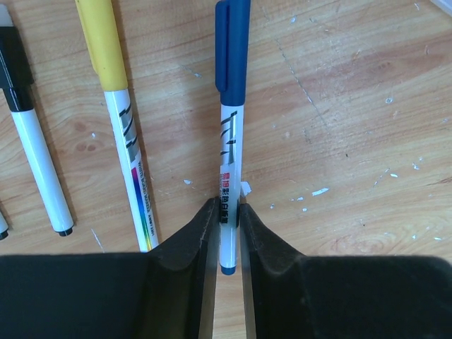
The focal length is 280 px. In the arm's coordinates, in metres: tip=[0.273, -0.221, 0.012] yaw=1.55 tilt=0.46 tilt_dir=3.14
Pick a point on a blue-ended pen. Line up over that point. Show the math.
Blue-ended pen: pixel (231, 12)
Spot straight below the gripper: (228, 206)
Offset right in the picture ≈ -0.001 m
Offset up in the picture ≈ 0.091 m
Picture right, in the arm's axes = (cos(yaw), sin(yaw)) = (cos(1.55), sin(1.55)) = (0.021, 1.000)
Picture up, in the arm's axes = (-sin(yaw), cos(yaw)) = (-1.000, 0.021)
Move = offset right × picture right + offset up × picture up = -0.001 × (0.021, 1.000) + 0.091 × (-1.000, 0.021) = (-0.091, 0.001) m
Goal = tip + move = (0.273, -0.221) + (-0.091, 0.001) = (0.182, -0.220) m
Length of the move = √((-0.091)² + 0.001²) = 0.091 m
Lined up before moving (within 0.02 m)? 0.091 ≥ 0.02, so no
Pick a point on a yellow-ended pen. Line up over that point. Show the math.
Yellow-ended pen: pixel (96, 13)
Spot straight below the gripper: (228, 206)
Offset right in the picture ≈ -0.051 m
Offset up in the picture ≈ 0.090 m
Picture right, in the arm's axes = (cos(yaw), sin(yaw)) = (cos(1.55), sin(1.55)) = (0.021, 1.000)
Picture up, in the arm's axes = (-sin(yaw), cos(yaw)) = (-1.000, 0.021)
Move = offset right × picture right + offset up × picture up = -0.051 × (0.021, 1.000) + 0.090 × (-1.000, 0.021) = (-0.091, -0.049) m
Goal = tip + move = (0.273, -0.221) + (-0.091, -0.049) = (0.182, -0.270) m
Length of the move = √((-0.091)² + (-0.049)²) = 0.103 m
Lined up before moving (within 0.02 m)? 0.103 ≥ 0.02, so no
